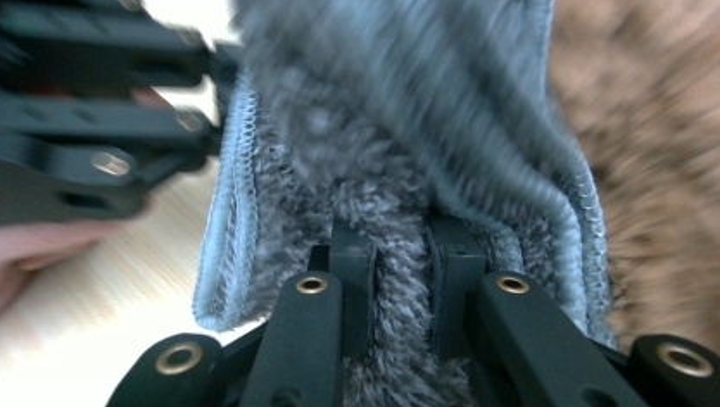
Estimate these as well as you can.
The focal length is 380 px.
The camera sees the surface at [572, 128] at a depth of 12.2 centimeters.
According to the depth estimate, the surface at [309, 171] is 9.2 centimeters from the camera.
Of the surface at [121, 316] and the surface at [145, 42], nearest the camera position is the surface at [145, 42].
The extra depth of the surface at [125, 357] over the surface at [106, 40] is 3.2 centimeters.
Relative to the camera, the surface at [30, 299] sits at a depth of 15.8 centimeters.
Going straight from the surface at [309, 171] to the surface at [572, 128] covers 8.9 centimeters.
